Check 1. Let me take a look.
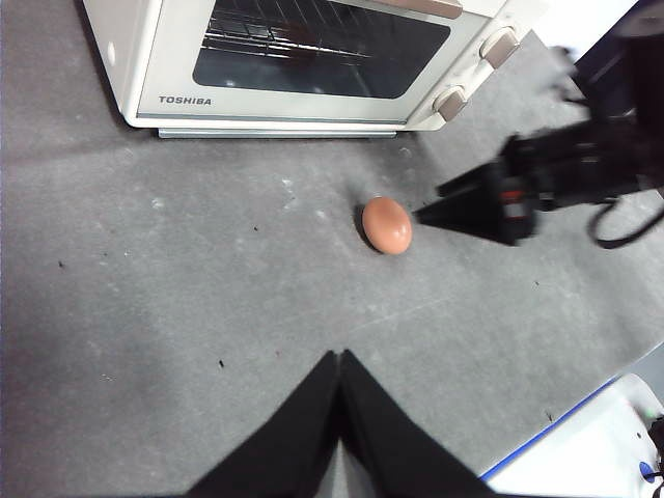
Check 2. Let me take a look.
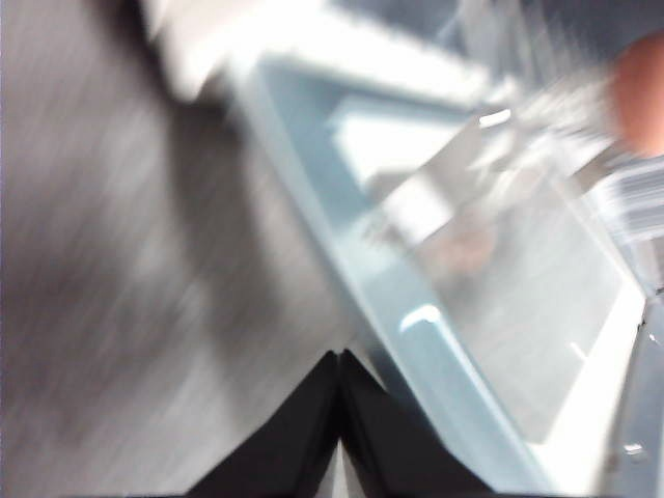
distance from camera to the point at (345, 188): 16 cm
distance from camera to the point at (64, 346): 12 cm
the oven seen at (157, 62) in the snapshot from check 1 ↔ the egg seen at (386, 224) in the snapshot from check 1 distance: 24 cm
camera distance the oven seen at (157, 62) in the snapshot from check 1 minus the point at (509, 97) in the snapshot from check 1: -47 cm
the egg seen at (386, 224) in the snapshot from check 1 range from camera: 45 cm
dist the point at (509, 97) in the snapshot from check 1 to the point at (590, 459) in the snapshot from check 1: 58 cm
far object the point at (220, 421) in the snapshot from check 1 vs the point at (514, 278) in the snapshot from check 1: the point at (514, 278) in the snapshot from check 1
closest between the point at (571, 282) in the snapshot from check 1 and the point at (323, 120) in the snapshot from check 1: the point at (323, 120) in the snapshot from check 1
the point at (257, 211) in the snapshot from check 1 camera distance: 42 cm
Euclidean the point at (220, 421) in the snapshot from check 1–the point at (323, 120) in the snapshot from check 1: 30 cm
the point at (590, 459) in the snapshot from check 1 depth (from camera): 45 cm
